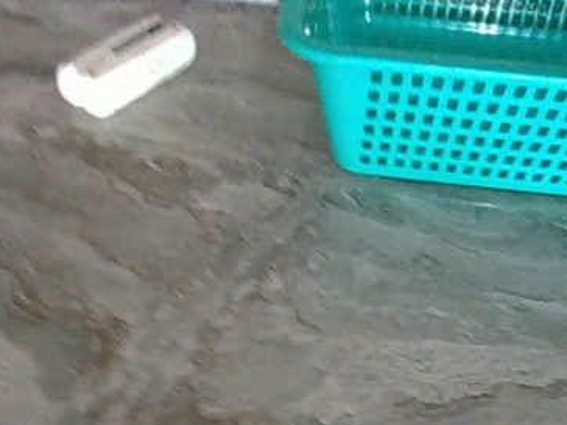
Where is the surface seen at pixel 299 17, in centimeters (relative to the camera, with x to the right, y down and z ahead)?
(0.9, -10.2, 32.5)

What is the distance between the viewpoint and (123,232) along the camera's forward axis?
0.356 metres

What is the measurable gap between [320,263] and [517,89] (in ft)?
0.456

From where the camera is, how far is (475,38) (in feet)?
1.667

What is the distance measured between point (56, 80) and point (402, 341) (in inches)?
12.89

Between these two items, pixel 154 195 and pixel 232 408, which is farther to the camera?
pixel 154 195

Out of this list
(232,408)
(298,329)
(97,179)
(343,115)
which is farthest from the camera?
(97,179)

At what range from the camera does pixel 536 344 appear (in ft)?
0.988

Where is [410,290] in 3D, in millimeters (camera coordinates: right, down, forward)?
(69, 42, 326)

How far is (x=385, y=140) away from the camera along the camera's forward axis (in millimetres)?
356

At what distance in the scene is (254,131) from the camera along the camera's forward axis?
42.6 centimetres

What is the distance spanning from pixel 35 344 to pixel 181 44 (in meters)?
0.259

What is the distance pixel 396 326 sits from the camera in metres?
0.309

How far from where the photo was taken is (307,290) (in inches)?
12.84

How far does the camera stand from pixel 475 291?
1.068ft

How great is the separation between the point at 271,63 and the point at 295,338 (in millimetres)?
260

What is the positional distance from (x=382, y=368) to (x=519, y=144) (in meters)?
0.152

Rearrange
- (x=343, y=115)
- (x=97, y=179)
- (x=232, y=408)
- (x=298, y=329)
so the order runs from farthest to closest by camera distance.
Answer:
(x=97, y=179) > (x=343, y=115) > (x=298, y=329) > (x=232, y=408)

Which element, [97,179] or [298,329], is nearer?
[298,329]

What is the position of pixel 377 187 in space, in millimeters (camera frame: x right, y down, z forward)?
(60, -16, 386)

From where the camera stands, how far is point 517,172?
360 millimetres

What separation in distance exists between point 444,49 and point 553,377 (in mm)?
300
